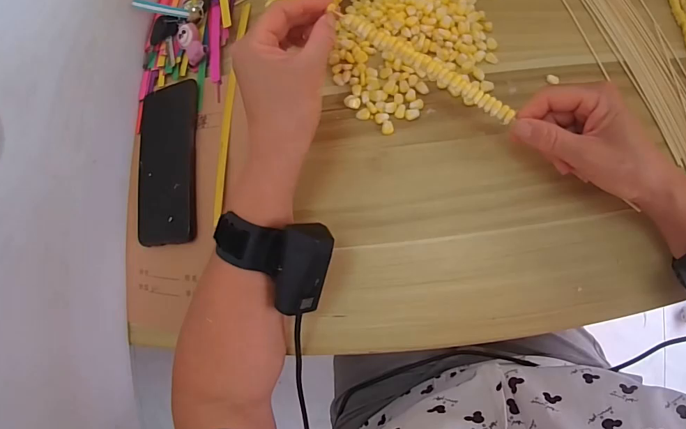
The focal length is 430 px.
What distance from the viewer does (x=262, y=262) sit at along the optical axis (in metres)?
0.310

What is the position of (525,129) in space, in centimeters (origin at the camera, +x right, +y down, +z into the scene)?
(12.9, -6.0, 28.1)

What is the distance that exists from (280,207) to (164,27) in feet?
0.841

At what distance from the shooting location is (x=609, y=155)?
0.247 metres

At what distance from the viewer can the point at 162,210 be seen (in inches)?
15.24

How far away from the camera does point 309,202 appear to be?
36.8 cm

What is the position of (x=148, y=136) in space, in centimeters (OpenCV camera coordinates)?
(-20.5, -7.5, 40.8)

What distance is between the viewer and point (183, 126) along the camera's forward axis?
1.284ft

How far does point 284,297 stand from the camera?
309mm

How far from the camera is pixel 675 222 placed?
0.791 ft

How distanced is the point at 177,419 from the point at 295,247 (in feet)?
0.615

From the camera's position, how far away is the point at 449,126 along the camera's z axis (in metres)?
0.350

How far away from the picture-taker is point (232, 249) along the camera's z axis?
0.307 m

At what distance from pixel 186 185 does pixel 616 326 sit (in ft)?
3.410

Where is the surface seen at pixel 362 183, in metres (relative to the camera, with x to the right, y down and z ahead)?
(0.017, -0.026, 0.358)

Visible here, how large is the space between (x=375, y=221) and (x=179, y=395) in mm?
223
